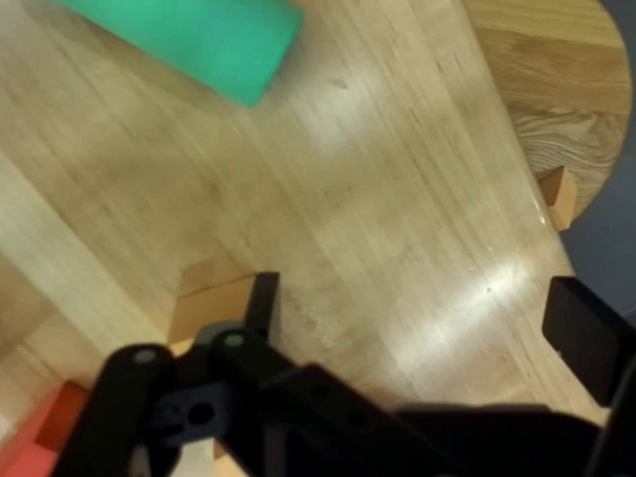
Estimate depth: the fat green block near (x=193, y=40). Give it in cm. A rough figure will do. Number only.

16

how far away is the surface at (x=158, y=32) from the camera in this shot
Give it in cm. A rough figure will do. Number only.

16

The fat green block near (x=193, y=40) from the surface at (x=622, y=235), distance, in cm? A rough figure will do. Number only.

148

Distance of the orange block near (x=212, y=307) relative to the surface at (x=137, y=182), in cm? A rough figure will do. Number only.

6

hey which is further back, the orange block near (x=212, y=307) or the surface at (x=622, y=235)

surface at (x=622, y=235)

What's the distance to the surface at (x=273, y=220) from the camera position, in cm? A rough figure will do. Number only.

21

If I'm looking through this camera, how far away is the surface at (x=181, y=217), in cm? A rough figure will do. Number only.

20

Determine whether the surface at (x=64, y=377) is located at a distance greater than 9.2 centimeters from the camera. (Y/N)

Y

